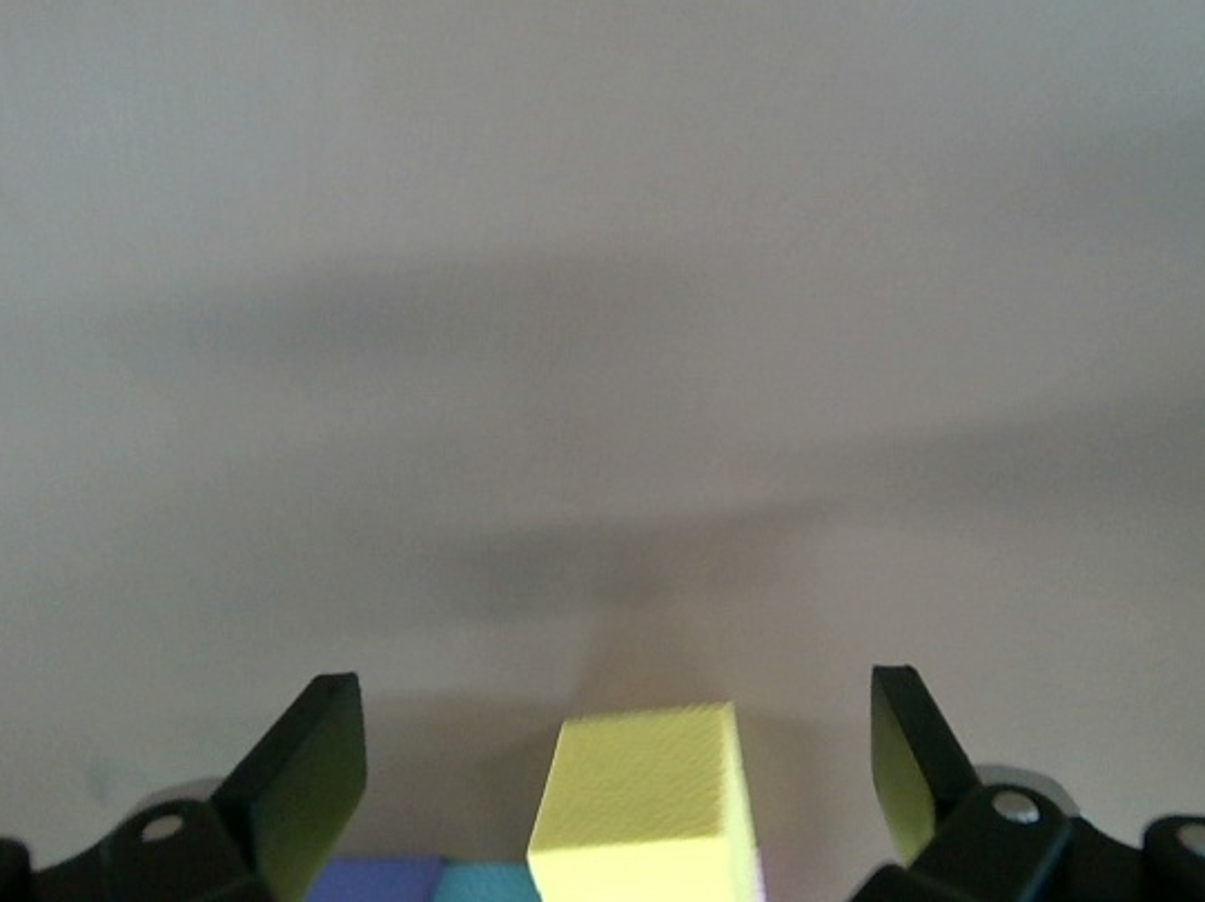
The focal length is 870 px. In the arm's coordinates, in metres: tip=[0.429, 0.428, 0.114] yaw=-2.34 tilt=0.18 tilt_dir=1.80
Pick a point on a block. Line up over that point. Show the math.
Block: pixel (642, 818)
Going straight down, the gripper lands at: (673, 460)
Error right in the image ~ -0.004 m
Error up in the image ~ -0.082 m
Image right, in the arm's axes = (cos(yaw), sin(yaw)) = (cos(-2.34), sin(-2.34)) = (-0.696, -0.718)
Image up, in the arm's axes = (-sin(yaw), cos(yaw)) = (0.718, -0.696)
Move = error right * image right + error up * image up = -0.004 * (-0.696, -0.718) + (-0.082) * (0.718, -0.696) = (-0.056, 0.060) m
Target = tip + move = (0.429, 0.428) + (-0.056, 0.060) = (0.373, 0.488) m
Distance to move = sqrt((-0.056)**2 + 0.060**2) = 0.082 m
Lined up already (within 0.02 m)? 0.082 >= 0.02, so no
